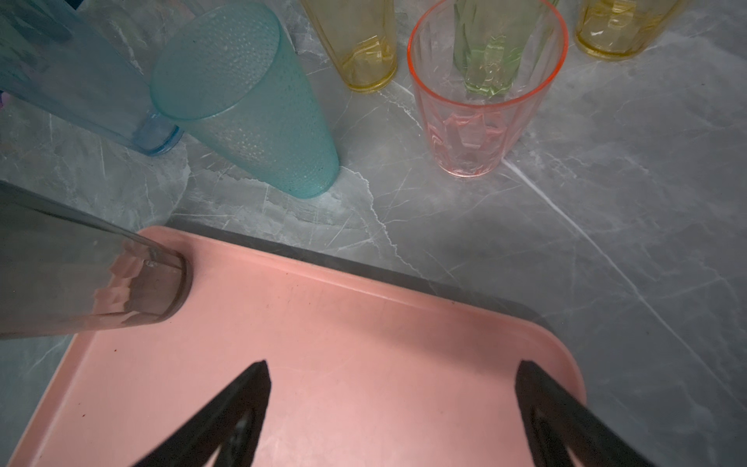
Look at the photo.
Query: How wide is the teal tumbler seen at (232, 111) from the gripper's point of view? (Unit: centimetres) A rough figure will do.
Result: 7
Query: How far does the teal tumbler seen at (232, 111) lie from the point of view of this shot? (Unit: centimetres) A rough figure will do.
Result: 13
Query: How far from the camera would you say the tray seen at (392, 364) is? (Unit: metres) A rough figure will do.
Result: 0.18
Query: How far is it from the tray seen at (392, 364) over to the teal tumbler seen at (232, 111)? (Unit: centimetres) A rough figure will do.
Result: 17
